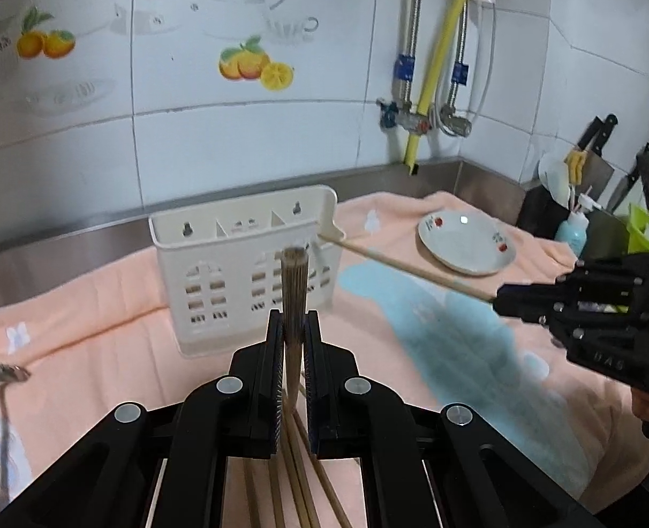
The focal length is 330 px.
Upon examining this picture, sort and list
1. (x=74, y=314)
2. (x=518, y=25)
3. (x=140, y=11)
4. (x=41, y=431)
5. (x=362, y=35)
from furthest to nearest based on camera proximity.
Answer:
(x=518, y=25) > (x=362, y=35) > (x=74, y=314) > (x=140, y=11) > (x=41, y=431)

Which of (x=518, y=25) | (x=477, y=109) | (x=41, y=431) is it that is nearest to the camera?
(x=41, y=431)

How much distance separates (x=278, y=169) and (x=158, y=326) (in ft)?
0.837

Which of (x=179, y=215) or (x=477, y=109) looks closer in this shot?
(x=179, y=215)

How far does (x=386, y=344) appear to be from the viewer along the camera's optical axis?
37.4 cm

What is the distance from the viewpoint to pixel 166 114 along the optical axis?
300mm

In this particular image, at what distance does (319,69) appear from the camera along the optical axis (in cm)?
38.0

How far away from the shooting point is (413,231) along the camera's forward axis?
0.571m

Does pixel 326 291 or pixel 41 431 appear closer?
pixel 41 431

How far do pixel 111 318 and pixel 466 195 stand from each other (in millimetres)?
715

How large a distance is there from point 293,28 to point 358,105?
16.1 centimetres

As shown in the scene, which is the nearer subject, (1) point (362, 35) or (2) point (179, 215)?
(2) point (179, 215)

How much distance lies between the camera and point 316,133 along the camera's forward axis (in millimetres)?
434

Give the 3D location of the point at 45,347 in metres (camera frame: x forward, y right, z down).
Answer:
(0.258, -0.301, 0.101)

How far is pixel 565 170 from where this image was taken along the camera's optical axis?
0.567 metres

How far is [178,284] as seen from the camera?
264mm

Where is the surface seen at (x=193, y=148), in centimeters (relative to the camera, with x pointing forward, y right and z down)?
(34.2, -15.0, -13.2)

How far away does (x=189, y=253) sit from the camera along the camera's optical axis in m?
0.249

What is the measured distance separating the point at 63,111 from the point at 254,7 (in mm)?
239

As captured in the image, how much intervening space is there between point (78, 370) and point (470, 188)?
30.37 inches

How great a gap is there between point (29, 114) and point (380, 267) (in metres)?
0.503

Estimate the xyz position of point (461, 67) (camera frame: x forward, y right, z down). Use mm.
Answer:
(470, 251, -336)

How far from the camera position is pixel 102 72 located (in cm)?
22.9
